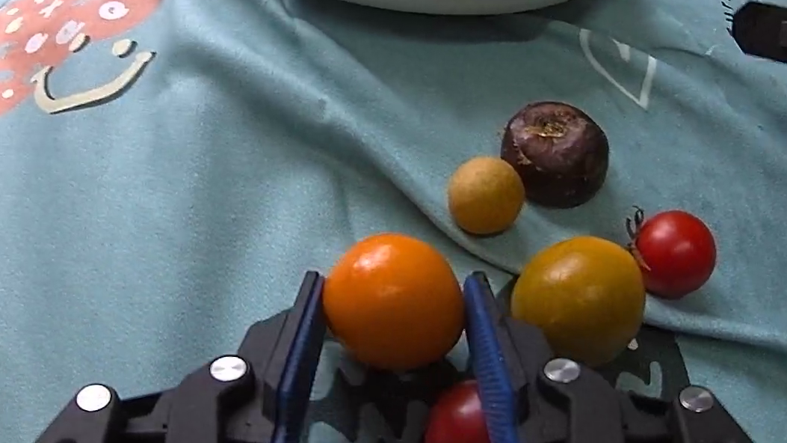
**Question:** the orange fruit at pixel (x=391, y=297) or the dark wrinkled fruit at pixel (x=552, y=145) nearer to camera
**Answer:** the orange fruit

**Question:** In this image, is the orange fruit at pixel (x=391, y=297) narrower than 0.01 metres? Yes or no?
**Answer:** no

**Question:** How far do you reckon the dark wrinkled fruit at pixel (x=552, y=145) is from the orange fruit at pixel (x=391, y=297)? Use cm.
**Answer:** 8.6 centimetres

